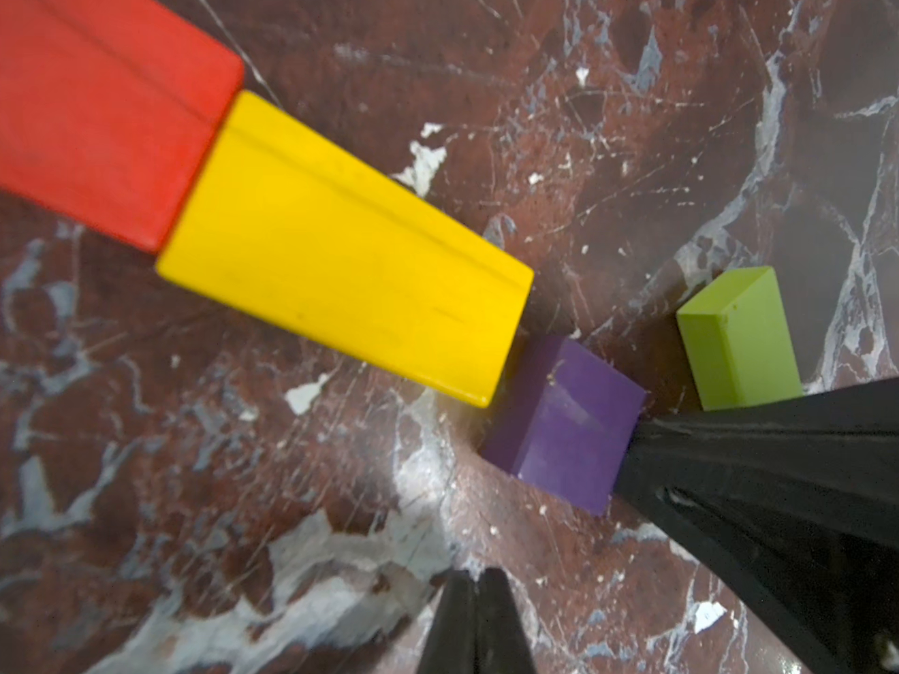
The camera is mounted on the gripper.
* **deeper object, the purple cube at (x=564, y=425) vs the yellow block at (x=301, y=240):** the purple cube
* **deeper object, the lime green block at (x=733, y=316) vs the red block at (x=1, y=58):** the lime green block
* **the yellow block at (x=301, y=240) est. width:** 2.9 centimetres
